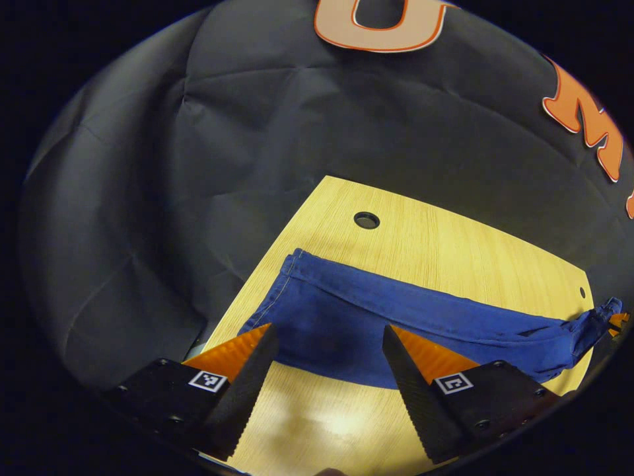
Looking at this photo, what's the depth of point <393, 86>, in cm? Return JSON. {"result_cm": 22.4}
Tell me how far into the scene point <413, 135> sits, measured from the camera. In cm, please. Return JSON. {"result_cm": 28.9}
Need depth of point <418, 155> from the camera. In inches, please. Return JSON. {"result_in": 12.6}
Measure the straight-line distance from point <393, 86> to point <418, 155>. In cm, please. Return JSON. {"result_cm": 14.8}
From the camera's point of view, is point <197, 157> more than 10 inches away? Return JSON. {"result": true}
